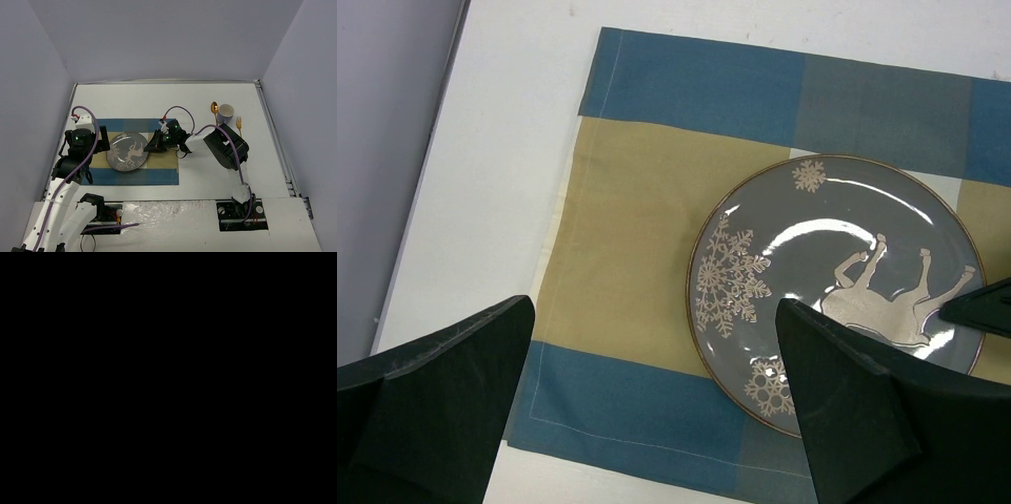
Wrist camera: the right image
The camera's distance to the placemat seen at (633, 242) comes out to 13.2 in.
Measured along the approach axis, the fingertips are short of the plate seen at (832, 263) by 4.6 in.
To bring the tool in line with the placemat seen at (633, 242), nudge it left.
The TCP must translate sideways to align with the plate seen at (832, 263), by 5.2 in to the right.
